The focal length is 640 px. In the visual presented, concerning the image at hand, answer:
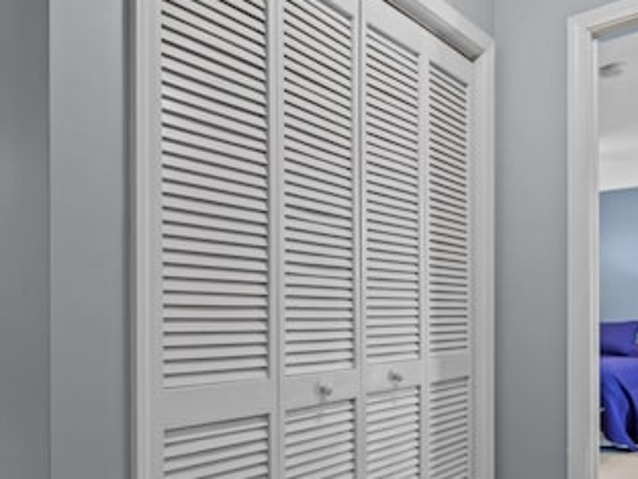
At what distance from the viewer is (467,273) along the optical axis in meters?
2.53

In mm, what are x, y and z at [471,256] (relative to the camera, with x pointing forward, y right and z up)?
(2546, 547, -76)

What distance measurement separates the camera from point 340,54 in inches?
74.5

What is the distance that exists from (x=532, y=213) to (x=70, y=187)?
6.19 ft

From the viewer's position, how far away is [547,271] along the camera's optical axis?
2.50m

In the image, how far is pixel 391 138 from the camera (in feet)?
6.94

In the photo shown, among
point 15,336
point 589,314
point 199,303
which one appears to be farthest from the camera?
point 589,314

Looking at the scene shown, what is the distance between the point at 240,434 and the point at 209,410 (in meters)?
0.13

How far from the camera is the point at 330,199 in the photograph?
5.89 ft

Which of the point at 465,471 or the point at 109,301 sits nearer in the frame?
the point at 109,301

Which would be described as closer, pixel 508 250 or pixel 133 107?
pixel 133 107

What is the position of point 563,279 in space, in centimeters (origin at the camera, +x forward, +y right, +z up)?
(245, 83, -15)

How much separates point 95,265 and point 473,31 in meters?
1.87

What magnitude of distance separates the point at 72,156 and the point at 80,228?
0.42ft

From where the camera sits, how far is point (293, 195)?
65.3 inches

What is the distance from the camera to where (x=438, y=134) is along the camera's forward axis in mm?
2391

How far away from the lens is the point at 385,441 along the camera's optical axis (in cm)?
198

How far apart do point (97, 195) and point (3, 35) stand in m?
0.38

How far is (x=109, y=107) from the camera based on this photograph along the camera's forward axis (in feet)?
3.88

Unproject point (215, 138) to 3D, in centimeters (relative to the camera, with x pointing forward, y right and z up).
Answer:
(142, -23, 22)

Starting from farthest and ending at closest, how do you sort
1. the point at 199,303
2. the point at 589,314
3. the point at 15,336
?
the point at 589,314, the point at 199,303, the point at 15,336

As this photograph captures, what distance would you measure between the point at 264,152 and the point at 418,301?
88cm
